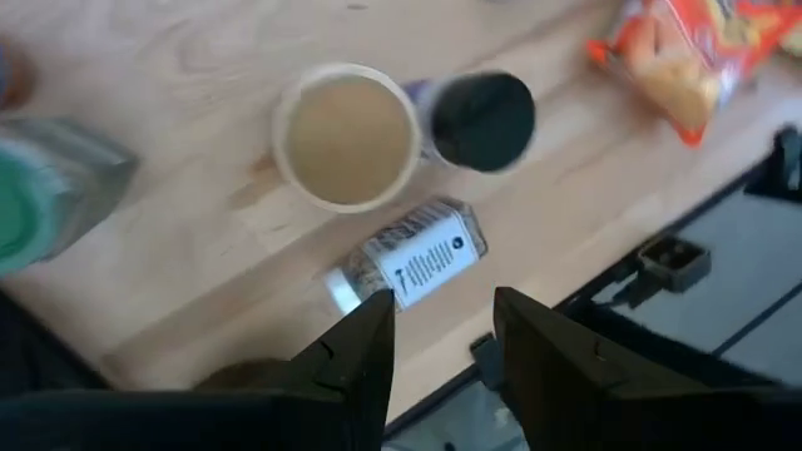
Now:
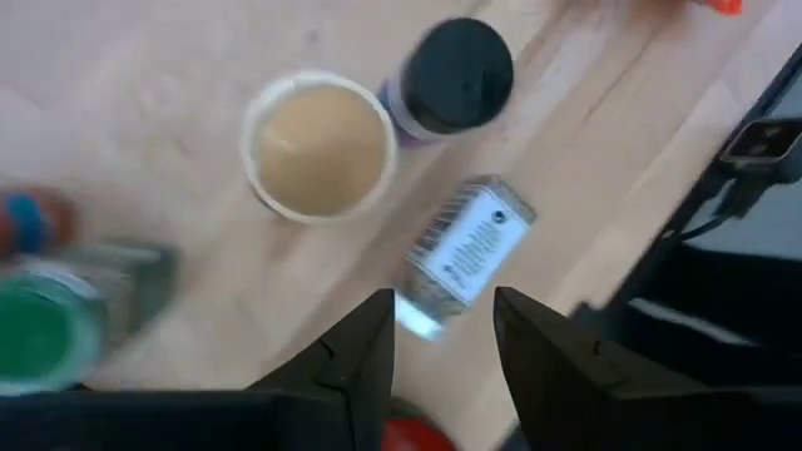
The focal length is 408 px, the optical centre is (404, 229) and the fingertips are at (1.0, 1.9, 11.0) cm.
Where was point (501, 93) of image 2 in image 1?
[516, 151]
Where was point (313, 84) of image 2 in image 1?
[367, 78]
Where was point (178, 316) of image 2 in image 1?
[114, 223]
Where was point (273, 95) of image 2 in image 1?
[329, 72]
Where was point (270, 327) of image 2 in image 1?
[206, 268]
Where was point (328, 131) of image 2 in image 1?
[363, 123]
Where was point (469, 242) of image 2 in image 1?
[425, 256]
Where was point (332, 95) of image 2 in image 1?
[379, 94]
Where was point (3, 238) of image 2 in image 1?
out of view
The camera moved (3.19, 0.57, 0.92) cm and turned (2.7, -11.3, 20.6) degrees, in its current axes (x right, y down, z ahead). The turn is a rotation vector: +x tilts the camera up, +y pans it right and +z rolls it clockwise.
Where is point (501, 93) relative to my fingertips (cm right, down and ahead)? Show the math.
In image 1: (516, 151)
Lens distortion: small
With the camera's turn undone = (516, 151) rotated by (-2.7, 11.3, -20.6) degrees = (571, 115)
Shift in x = 571 - 501 = 70 px
Pixels from centre = 571 - 404 = 167 px
Depth = (focal length * move right - pixels from centre * move ahead) / shift = (408 * 3.19 - 167 * 0.92) / 70 = (1301.52 - 153.64) / 70 = 1147.88 / 70 = 16.4 cm
Right of the camera = (x - centre x) * depth / focal length = (501 - 404) * 16.4 / 408 = 3.9 cm
Down from the camera = (y - centre y) * depth / focal length = (93 - 229) * 16.4 / 408 = -5.5 cm
Offset = (right, down, depth) - fingertips = (3.9, -5.5, 16.4) - (1.0, 1.9, 11.0) = (2.9, -7.4, 5.4) cm
Between the fingers? no
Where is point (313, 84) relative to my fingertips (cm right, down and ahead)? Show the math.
In image 1: (367, 78)
Lens distortion: small
With the camera's turn undone = (367, 78) rotated by (-2.7, 11.3, -20.6) degrees = (400, 108)
Shift in x = 400 - 313 = 87 px
Pixels from centre = 400 - 404 = -4 px
Depth = (focal length * move right - pixels from centre * move ahead) / shift = (408 * 3.19 - (-4) * 0.92) / 87 = (1301.52 - (-3.68)) / 87 = 1305.2 / 87 = 15.0 cm
Right of the camera = (x - centre x) * depth / focal length = (313 - 404) * 15.0 / 408 = -3.3 cm
Down from the camera = (y - centre y) * depth / focal length = (84 - 229) * 15.0 / 408 = -5.3 cm
Offset = (right, down, depth) - fingertips = (-3.3, -5.3, 15.0) - (1.0, 1.9, 11.0) = (-4.3, -7.2, 4.0) cm
Between the fingers? no
